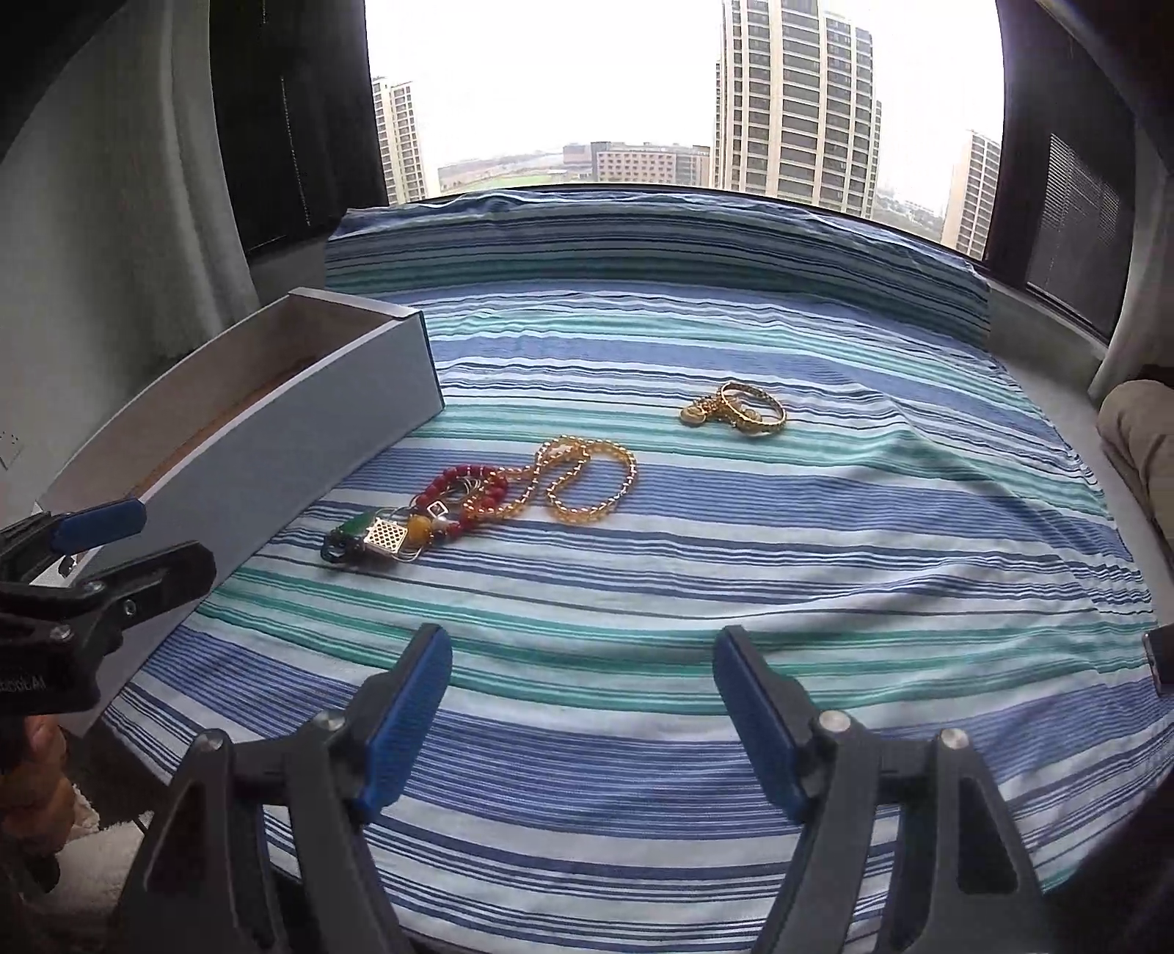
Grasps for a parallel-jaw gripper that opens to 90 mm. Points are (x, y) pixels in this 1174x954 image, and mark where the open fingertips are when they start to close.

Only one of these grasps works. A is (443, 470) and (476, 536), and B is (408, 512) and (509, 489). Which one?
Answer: A

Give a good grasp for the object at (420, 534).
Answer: [[342, 578], [412, 492]]

